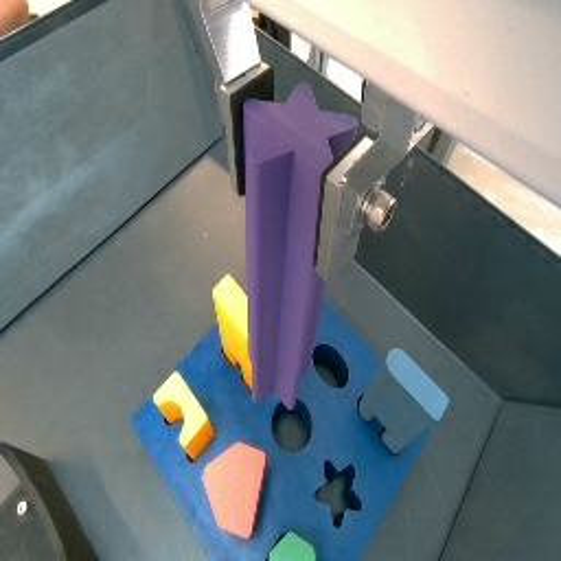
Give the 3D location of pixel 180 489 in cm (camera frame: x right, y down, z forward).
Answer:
(-9.1, 15.3, 33.1)

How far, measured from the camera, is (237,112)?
133mm

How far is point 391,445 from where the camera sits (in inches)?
13.40

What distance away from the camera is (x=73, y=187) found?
474 mm

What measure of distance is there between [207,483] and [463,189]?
337 mm

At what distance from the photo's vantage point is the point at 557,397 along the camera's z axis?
0.37 m

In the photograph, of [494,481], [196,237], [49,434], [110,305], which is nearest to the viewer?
[494,481]

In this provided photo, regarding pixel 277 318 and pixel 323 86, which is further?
pixel 323 86

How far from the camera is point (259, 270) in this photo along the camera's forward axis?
15.2 centimetres

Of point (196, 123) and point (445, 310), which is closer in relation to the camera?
point (445, 310)

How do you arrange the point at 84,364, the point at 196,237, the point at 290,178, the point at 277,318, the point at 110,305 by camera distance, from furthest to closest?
the point at 196,237 → the point at 110,305 → the point at 84,364 → the point at 277,318 → the point at 290,178

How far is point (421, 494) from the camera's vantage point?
0.38m

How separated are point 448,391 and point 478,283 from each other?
11.0cm

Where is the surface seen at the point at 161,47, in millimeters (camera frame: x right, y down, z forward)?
(-177, -274, 530)

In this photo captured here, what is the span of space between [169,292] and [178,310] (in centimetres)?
2.5

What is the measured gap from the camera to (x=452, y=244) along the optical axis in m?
0.39

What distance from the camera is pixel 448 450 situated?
0.40 m

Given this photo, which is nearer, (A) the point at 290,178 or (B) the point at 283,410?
(A) the point at 290,178

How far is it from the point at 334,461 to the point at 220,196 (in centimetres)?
34.0

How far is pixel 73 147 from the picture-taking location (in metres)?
0.47

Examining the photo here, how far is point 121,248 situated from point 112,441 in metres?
0.21

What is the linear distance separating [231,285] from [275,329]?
126 mm

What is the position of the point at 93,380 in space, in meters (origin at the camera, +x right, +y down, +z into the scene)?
(-0.225, 0.093, 0.422)
